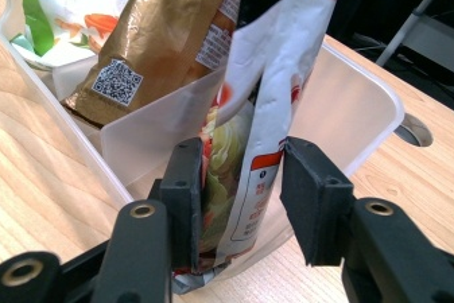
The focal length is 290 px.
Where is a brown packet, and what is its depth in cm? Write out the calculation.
Pixel: (144, 68)
Edge pixels: (117, 24), (200, 77)
Apparent size = √((200 - 117)² + (77 - 24)²) = 98 px
Physical size ≈ 5.1 cm
Depth = focal length · physical size / apparent size = 290 · 5.1 / 98 = 15.1 cm
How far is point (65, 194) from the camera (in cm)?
18.2
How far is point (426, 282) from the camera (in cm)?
4.9
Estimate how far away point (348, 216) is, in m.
0.073
